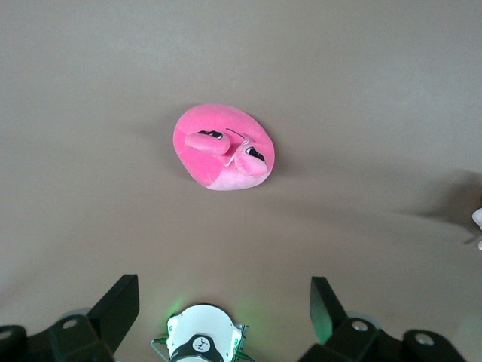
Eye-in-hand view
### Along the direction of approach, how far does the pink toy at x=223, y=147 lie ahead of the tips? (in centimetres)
25.8 centimetres

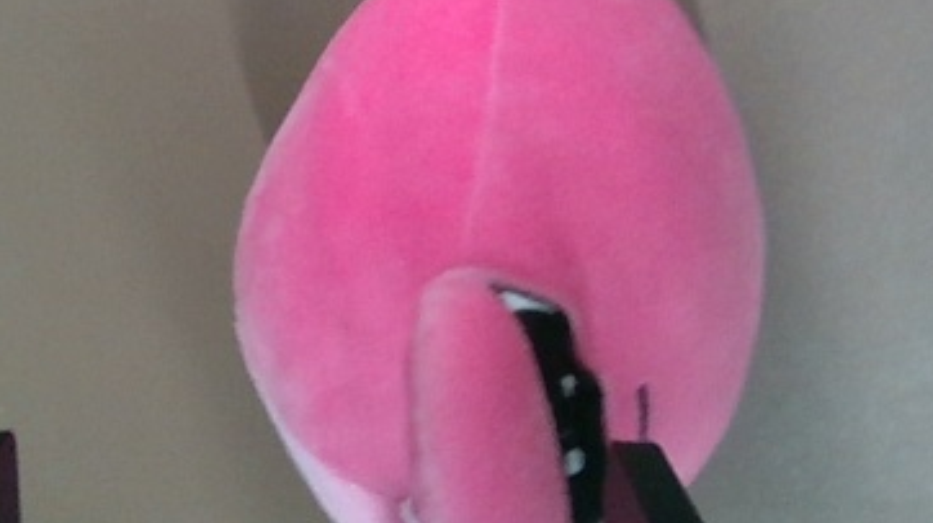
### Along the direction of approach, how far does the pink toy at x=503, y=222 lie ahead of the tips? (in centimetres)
5.5 centimetres

